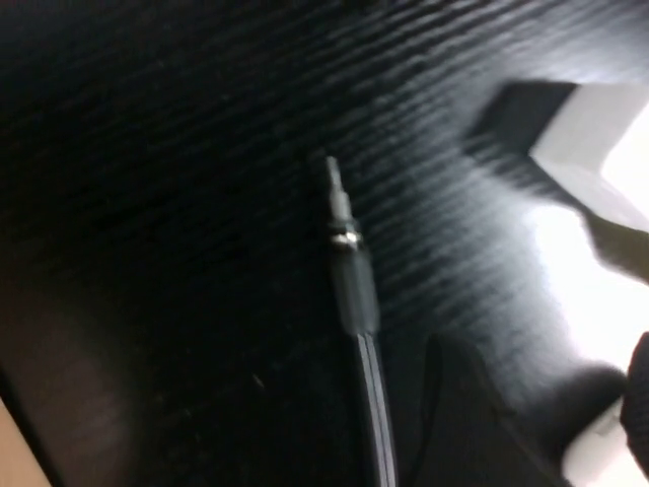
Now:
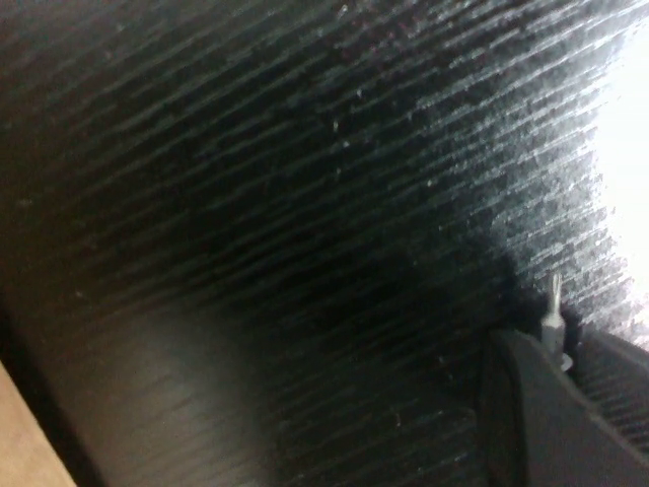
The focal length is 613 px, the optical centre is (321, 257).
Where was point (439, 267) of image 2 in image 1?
[245, 179]
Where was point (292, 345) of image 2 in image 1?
[137, 239]
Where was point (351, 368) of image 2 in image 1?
[184, 257]
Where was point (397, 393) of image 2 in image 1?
[219, 277]
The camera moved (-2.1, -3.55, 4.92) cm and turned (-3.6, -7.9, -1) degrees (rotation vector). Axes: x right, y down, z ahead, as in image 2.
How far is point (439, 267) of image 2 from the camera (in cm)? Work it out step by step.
Same point in image 1: (245, 179)
Lens distortion: small
Corrected for the turn = (245, 179) rotated by (3.6, 7.9, 1) degrees = (331, 140)
Shift in y = 140 − 267 = -127 px
Pixels from centre = 140 − 257 = -117 px
Depth = (focal length × move down − pixels from centre × move ahead) ÷ shift = (613 × (-3.55) − (-117) × 4.92) ÷ (-127) = (-2176.15 − (-575.64)) ÷ (-127) = -1600.51 ÷ (-127) = 12.6 cm
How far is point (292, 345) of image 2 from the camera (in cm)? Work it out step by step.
Same point in image 1: (137, 239)
Lens distortion: small
Corrected for the turn = (137, 239) rotated by (3.6, 7.9, 1) degrees = (226, 199)
Shift in y = 199 − 345 = -146 px
Pixels from centre = 199 − 257 = -58 px
Depth = (focal length × move down − pixels from centre × move ahead) ÷ shift = (613 × (-3.55) − (-58) × 4.92) ÷ (-146) = (-2176.15 − (-285.36)) ÷ (-146) = -1890.79 ÷ (-146) = 13.0 cm
